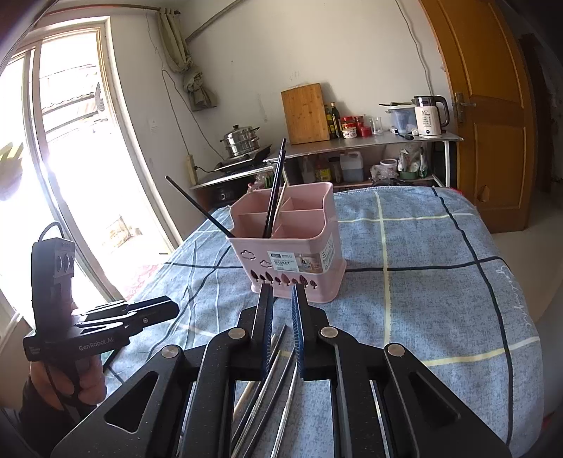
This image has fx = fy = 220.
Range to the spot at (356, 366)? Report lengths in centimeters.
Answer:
5.9 centimeters
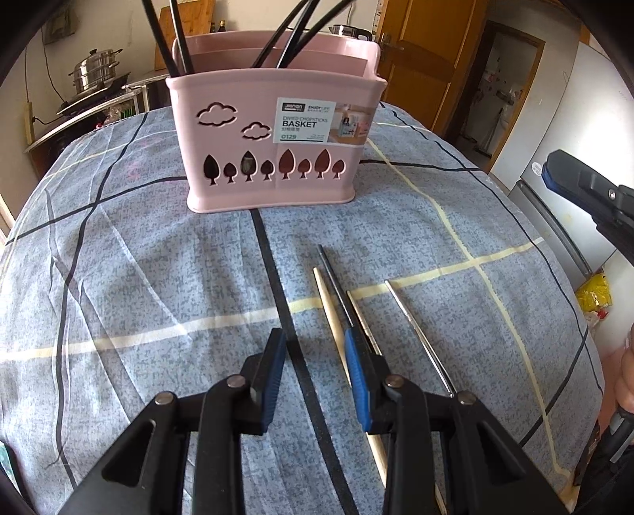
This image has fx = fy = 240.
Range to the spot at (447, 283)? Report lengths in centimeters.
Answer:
16.3 centimeters
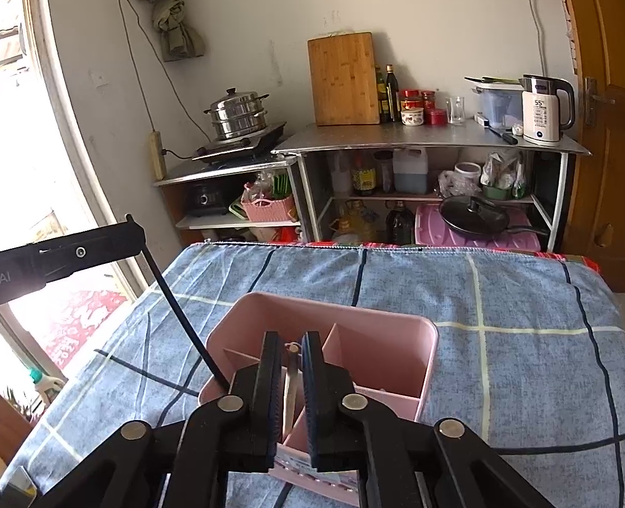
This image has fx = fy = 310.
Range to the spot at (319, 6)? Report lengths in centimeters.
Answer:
110.9 centimeters
